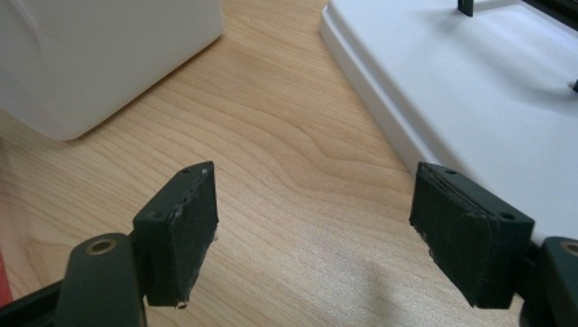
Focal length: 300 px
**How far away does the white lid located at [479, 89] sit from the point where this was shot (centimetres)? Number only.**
15.5

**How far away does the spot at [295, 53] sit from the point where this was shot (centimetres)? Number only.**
23.4

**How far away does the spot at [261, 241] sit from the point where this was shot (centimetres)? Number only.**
14.1

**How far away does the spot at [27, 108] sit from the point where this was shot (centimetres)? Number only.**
15.6

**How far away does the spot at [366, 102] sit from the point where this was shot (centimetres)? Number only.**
19.1

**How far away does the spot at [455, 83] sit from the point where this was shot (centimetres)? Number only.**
16.0

